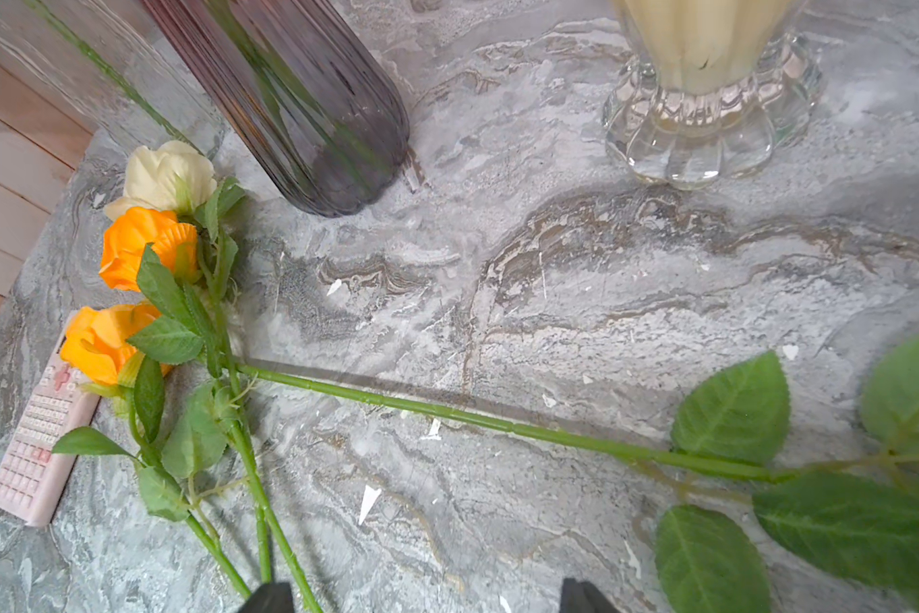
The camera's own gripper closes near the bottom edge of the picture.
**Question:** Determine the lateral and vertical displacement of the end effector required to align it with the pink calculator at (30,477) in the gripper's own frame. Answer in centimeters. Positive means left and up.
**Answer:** [31.4, -15.5]

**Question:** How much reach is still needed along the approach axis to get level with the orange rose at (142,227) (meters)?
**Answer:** 0.254

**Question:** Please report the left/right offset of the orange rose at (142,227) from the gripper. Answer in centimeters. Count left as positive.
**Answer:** 20.3

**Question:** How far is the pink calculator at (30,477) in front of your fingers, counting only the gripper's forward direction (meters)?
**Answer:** 0.209

